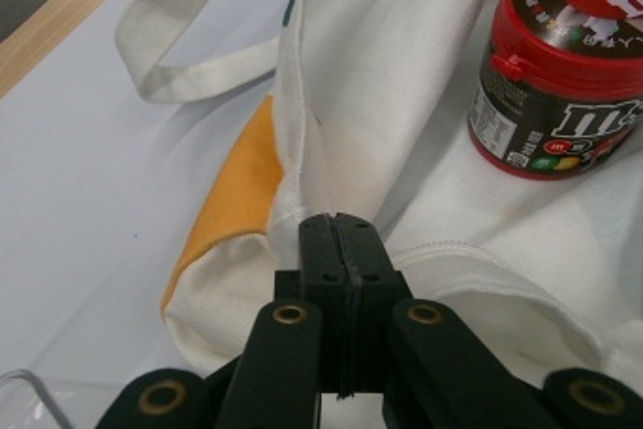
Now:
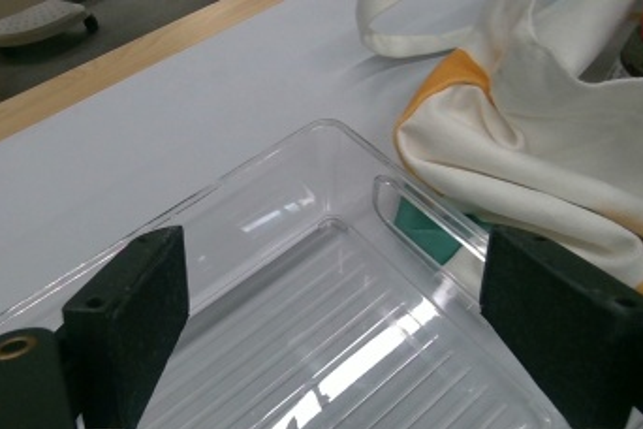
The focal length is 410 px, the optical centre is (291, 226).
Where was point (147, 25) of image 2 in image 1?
[25, 17]
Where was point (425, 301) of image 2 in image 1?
out of view
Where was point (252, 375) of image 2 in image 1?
out of view
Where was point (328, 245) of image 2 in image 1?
out of view
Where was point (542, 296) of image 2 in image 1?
on the gripper
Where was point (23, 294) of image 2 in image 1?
out of view
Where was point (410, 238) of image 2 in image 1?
hidden
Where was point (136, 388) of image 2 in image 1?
on the gripper
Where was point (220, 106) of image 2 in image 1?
[10, 223]
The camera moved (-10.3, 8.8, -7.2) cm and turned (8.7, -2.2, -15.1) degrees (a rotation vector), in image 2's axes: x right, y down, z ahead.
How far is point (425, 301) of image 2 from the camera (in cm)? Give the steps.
Match in image 1: out of view, so can't triangulate
Depth ≈ 21.2 cm
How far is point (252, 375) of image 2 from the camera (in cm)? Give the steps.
Match in image 1: out of view, so can't triangulate
Depth ≈ 20.2 cm
